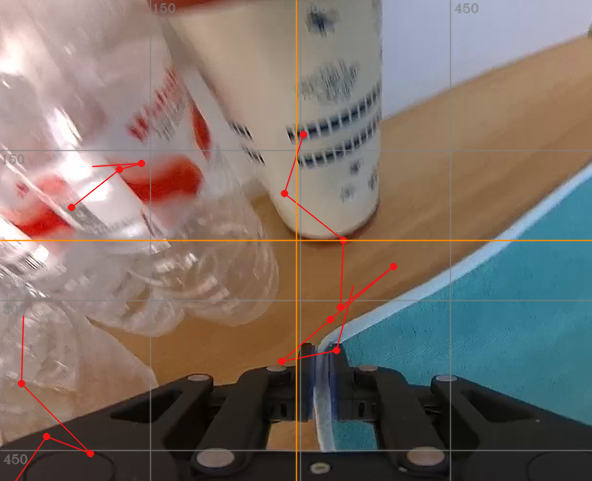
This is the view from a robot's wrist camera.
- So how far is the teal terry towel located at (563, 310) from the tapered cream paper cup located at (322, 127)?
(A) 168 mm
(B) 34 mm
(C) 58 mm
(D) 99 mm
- A
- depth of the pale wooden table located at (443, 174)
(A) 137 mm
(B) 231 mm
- B
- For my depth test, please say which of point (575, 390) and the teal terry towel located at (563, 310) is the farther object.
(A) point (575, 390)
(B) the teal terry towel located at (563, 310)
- B
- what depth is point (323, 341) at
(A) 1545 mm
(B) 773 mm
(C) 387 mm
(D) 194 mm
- D
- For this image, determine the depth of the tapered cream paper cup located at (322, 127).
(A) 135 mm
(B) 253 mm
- A
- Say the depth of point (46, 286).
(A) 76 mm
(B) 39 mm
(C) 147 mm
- C
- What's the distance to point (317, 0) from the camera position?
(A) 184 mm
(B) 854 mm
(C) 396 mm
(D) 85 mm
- D
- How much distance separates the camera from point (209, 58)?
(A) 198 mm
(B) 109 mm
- B
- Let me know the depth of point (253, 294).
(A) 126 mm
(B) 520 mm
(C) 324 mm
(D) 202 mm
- D
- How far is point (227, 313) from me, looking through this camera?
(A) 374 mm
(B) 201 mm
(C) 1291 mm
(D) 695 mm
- B
